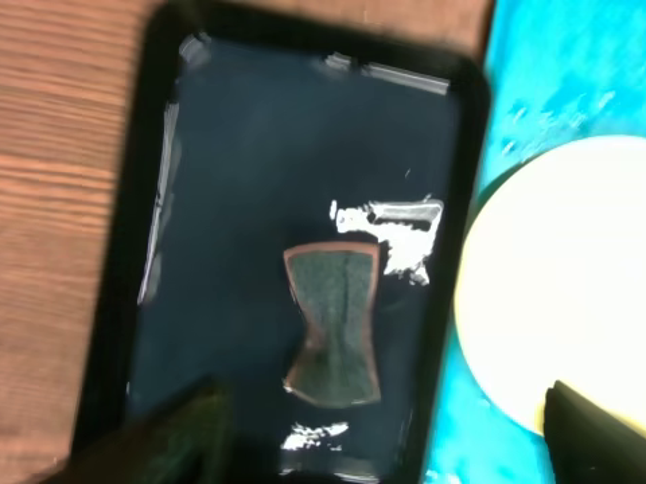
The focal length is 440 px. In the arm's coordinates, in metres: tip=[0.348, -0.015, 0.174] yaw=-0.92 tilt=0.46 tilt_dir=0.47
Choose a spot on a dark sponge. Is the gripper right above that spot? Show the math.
Dark sponge: pixel (334, 323)
Where the gripper would land: (359, 298)
Gap right in the image: about -0.014 m
Gap up in the image: about -0.013 m
Image right, in the arm's axes = (cos(yaw), sin(yaw)) = (cos(-0.92), sin(-0.92)) = (0.606, -0.796)
Image up, in the arm's axes = (-sin(yaw), cos(yaw)) = (0.796, 0.606)
Move = gap right * image right + gap up * image up = -0.014 * (0.606, -0.796) + (-0.013) * (0.796, 0.606) = (-0.019, 0.003) m
Target = tip + move = (0.348, -0.015) + (-0.019, 0.003) = (0.329, -0.012) m
Distance to move = sqrt((-0.019)^2 + 0.003^2) = 0.019 m
Lined up (within 0.02 m)? 0.019 < 0.02, so yes
